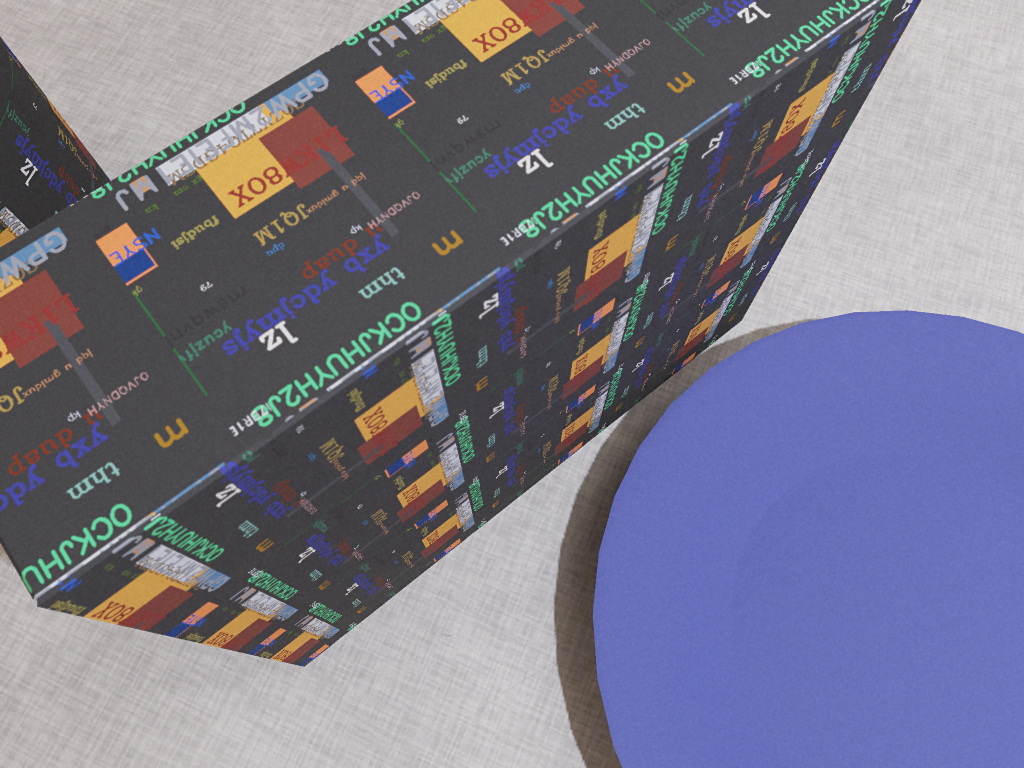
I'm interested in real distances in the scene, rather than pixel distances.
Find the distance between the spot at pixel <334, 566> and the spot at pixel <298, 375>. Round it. 9cm.
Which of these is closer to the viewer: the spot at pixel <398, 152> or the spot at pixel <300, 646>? The spot at pixel <398, 152>.
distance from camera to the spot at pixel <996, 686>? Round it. 27cm.
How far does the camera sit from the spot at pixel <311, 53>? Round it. 37cm.
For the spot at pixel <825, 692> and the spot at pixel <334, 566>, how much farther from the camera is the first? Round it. 6cm.
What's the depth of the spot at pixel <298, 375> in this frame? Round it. 14cm.
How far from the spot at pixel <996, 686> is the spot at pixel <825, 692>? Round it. 5cm.
